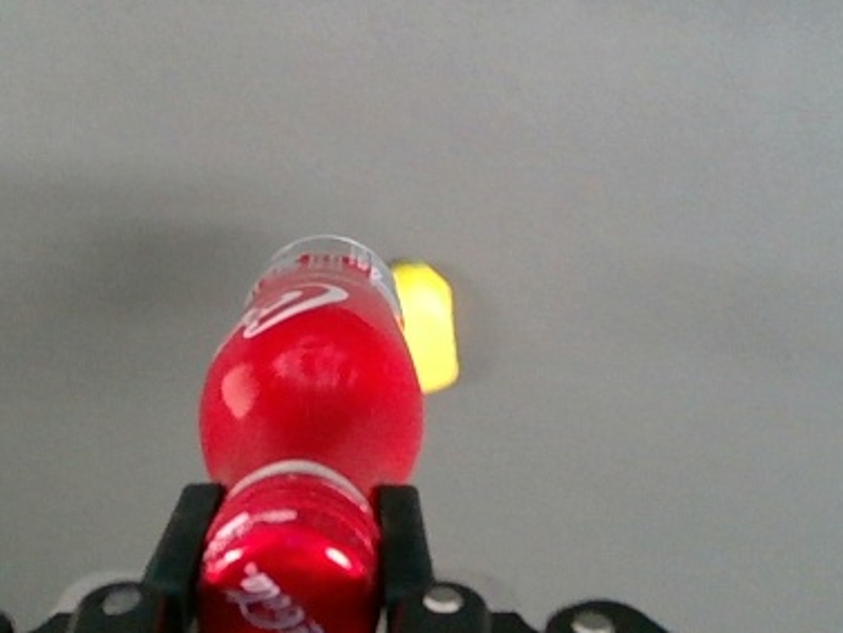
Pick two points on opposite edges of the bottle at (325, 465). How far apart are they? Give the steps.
True size ≈ 4.0 cm
Edge pixels: (209, 465), (412, 465)
Size in the image = 412 - 209 = 203 px
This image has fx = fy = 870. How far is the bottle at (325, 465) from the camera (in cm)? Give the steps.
Distance = focal length · true size / size in the image = 870 · 4.0 / 203 = 17.1 cm
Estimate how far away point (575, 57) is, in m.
0.504
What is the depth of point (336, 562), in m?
0.114
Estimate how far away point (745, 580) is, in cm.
60.1
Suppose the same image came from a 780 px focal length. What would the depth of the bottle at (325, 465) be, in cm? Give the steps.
Distance = focal length · true size / size in the image = 780 · 4.0 / 203 = 15.4 cm
